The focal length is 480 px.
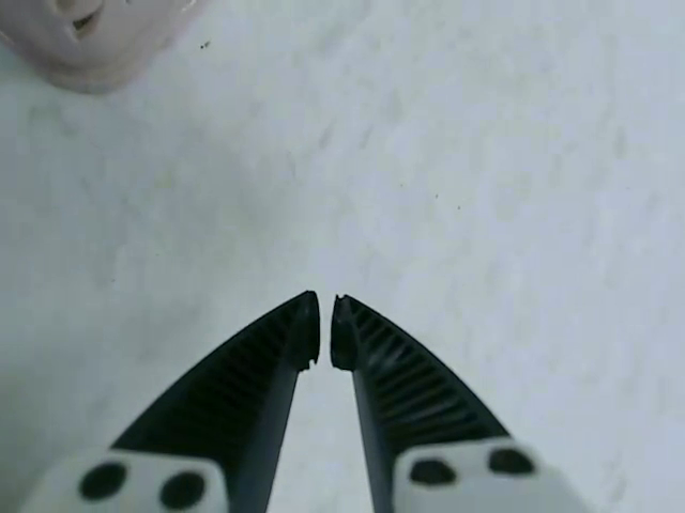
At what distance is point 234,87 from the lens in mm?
171

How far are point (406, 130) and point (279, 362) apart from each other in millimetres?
113

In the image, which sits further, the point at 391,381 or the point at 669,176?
the point at 669,176

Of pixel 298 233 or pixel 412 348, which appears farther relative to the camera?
pixel 298 233

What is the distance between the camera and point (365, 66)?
0.184m

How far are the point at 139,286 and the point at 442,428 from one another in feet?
0.365

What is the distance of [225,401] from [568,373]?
6.17 inches

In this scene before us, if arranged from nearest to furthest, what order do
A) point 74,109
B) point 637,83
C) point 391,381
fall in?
1. point 391,381
2. point 74,109
3. point 637,83

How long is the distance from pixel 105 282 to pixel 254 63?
0.090 m

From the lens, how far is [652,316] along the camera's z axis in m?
0.210

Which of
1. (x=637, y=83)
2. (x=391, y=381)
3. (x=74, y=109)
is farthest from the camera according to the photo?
(x=637, y=83)

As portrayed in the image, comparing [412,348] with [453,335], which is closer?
[412,348]

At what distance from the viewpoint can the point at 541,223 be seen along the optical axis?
19.9 centimetres

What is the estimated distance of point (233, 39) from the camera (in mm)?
172

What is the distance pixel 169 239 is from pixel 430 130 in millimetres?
105

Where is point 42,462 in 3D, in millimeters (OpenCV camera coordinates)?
(-89, 65, 147)

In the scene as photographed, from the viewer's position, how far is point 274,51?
176 millimetres

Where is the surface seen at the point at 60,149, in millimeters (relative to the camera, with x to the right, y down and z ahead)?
(-87, -32, 155)

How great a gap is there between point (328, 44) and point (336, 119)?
2.8 cm

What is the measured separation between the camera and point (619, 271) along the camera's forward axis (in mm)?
207

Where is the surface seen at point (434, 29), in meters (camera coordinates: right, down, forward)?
(0.039, -0.087, 0.193)

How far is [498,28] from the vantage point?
0.657ft

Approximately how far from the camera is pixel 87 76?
15.7 centimetres
